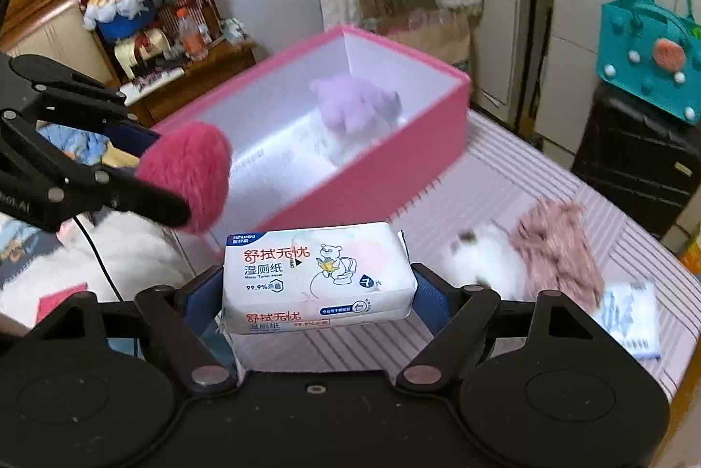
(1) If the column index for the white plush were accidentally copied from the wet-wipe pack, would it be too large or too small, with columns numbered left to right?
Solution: too small
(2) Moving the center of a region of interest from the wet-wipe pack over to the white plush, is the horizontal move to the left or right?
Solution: right
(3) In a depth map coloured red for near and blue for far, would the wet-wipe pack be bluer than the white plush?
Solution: no
